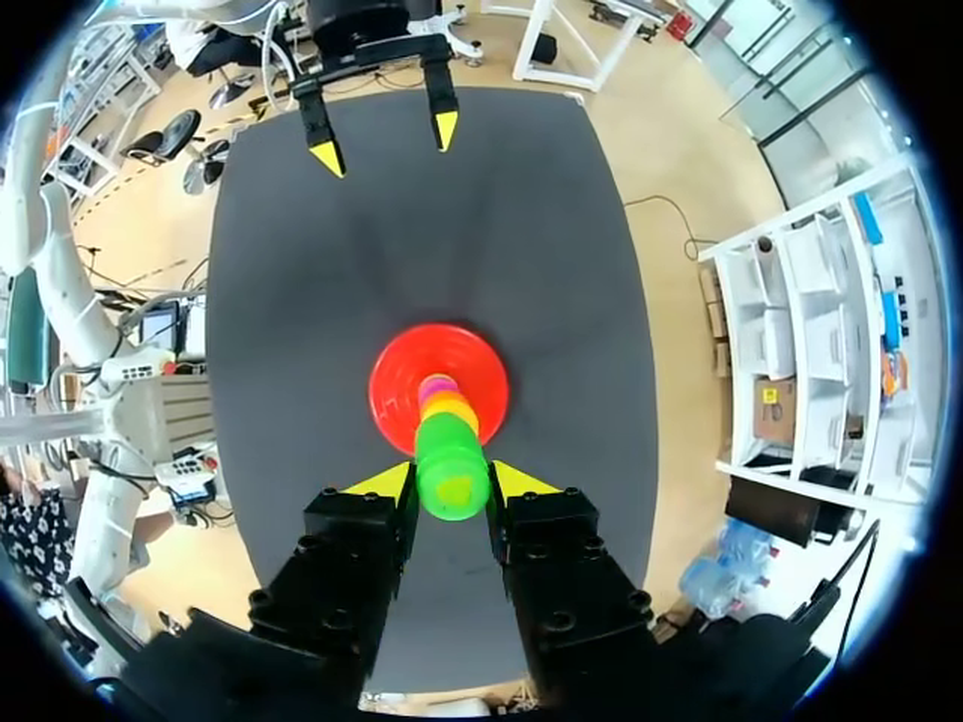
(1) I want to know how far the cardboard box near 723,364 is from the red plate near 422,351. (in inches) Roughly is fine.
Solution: 60 in
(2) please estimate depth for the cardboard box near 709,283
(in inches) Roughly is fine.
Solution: 47 in
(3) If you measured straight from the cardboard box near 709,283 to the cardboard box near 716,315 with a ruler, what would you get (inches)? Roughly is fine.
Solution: 6 in
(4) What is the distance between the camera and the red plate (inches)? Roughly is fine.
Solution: 15 in
